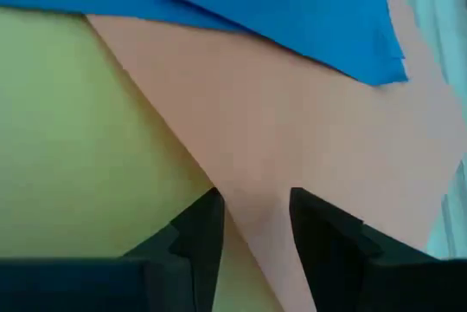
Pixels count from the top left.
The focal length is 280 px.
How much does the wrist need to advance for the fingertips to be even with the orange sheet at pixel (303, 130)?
Around 5.3 cm.
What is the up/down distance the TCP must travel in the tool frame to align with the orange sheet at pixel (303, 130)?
Up 1.5 cm.
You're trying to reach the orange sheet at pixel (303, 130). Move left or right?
Right.
